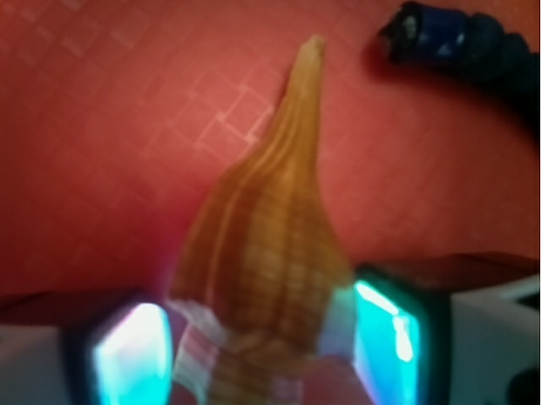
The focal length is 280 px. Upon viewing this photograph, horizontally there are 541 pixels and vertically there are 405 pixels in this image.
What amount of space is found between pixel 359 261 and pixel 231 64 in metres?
0.057

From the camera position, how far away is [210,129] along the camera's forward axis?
0.064m

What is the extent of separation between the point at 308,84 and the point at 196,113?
26 mm

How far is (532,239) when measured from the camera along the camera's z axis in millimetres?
78

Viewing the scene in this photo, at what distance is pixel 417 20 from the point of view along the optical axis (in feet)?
0.182

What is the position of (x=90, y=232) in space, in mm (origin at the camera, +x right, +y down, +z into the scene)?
(-37, 6, 61)

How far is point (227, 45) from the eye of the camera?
0.063m

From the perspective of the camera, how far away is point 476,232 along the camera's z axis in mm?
75

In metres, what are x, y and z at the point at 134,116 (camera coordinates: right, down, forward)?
(-0.027, -0.020, 0.061)

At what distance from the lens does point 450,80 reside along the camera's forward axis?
7.1 centimetres

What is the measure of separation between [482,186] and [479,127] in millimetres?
17

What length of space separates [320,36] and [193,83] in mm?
33

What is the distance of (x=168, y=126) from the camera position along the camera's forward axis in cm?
6.2

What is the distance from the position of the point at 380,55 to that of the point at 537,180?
2.52 inches

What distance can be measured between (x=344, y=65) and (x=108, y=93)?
0.184 ft

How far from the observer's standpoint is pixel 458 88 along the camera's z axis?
0.236 ft

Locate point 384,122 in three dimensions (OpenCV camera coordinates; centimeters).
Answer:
(3.2, -2.1, 6.9)

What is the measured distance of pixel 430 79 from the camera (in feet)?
0.232
